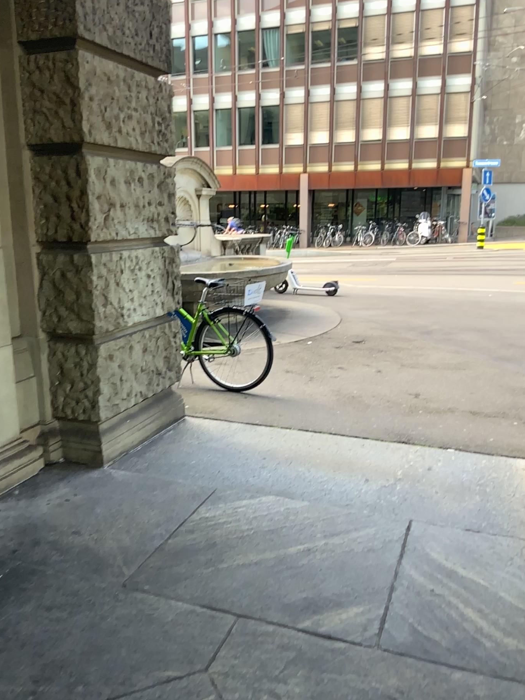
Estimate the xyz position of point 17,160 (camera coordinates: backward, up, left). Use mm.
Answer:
(-3201, 1001, 1294)

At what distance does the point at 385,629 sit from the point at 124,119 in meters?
2.87

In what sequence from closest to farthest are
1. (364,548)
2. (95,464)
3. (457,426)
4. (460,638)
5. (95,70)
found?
1. (460,638)
2. (364,548)
3. (95,70)
4. (95,464)
5. (457,426)

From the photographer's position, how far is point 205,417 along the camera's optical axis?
173 inches

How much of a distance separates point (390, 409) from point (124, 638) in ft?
9.30

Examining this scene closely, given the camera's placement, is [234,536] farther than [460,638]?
Yes

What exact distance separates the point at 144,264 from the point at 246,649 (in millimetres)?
2378

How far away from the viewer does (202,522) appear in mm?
2852

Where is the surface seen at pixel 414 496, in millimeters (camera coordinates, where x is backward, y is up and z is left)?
(-3131, -739, -766)

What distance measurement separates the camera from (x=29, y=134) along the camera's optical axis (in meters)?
3.27

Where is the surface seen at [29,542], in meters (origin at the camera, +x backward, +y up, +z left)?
(-2.69, -0.84, 1.02)

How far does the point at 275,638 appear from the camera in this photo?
210cm

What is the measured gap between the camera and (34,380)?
3485 mm

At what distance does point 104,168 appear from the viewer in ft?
11.0

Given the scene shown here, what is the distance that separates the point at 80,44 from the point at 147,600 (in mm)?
2661

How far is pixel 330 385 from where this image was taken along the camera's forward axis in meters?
5.00

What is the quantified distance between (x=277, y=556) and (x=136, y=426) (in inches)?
61.6

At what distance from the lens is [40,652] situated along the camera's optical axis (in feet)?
6.66

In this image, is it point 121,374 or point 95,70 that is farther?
point 121,374

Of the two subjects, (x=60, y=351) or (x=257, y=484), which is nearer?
(x=257, y=484)

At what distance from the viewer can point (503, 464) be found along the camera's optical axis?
11.5 feet

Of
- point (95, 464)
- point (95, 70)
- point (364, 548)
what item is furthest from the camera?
point (95, 464)

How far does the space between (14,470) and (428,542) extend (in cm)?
211
